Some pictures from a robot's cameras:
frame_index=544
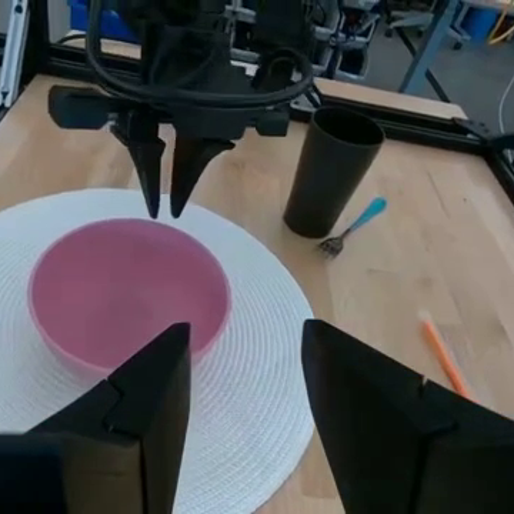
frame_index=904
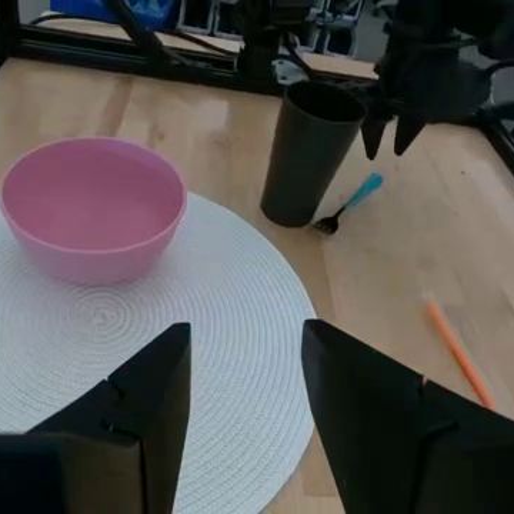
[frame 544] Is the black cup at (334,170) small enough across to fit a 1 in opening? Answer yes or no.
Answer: No.
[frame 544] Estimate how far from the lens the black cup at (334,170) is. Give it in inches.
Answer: 18.2 in.
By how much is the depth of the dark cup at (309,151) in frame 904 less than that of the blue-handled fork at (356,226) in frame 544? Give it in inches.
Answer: 5.2 in.
